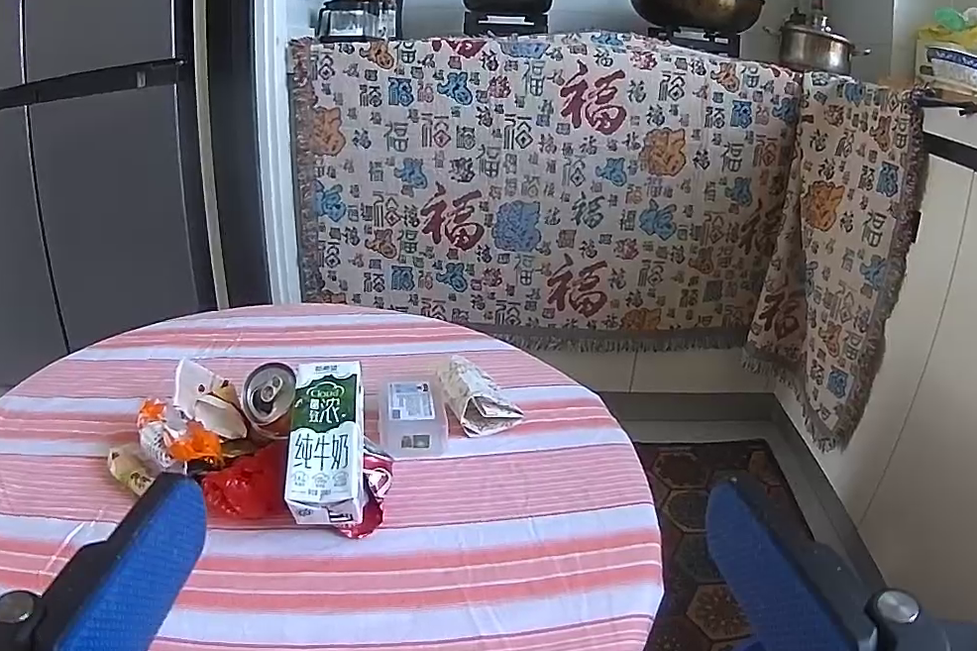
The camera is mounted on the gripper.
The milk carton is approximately 2.2 inches in width.
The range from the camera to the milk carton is 16.2 inches.
